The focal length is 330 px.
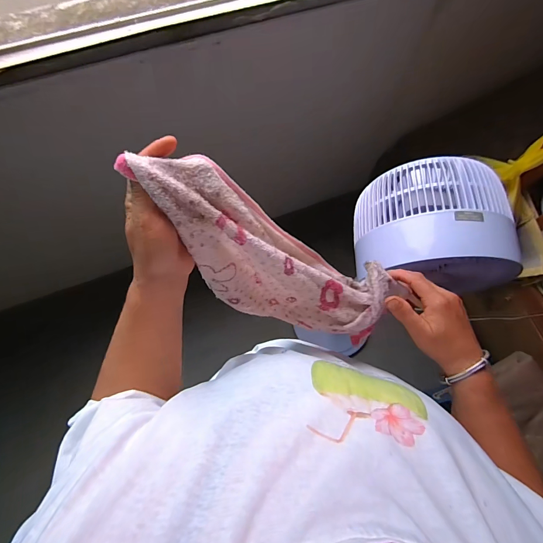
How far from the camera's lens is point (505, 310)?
1.064 m

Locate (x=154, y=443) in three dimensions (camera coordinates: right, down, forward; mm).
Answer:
(-85, 125, 237)

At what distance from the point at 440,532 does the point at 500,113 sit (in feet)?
3.894

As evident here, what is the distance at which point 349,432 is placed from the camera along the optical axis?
263 mm

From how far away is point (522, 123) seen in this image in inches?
38.53

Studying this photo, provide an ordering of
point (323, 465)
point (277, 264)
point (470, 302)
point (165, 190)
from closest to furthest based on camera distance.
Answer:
point (323, 465), point (165, 190), point (277, 264), point (470, 302)

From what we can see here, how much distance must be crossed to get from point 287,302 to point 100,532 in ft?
0.979

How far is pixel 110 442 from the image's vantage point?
0.246 metres

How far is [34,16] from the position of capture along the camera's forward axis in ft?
2.094

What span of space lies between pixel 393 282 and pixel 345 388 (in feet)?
0.578

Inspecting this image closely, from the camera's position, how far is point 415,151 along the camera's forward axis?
116.0cm

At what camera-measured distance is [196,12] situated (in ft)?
2.039

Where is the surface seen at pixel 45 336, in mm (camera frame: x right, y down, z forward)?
(-1075, 310, 1555)

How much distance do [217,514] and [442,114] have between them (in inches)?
48.98

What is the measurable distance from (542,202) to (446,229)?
570 mm

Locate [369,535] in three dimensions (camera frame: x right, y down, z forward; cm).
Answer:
(5.4, 14.6, 18.1)

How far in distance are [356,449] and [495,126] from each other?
1.168 m

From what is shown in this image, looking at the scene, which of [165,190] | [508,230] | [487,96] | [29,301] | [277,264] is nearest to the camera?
[165,190]

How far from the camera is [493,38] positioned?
0.901 metres

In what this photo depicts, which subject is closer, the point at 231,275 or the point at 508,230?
the point at 231,275

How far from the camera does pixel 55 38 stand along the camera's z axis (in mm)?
579

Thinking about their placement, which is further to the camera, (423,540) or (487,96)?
(487,96)

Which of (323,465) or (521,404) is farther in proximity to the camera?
(521,404)
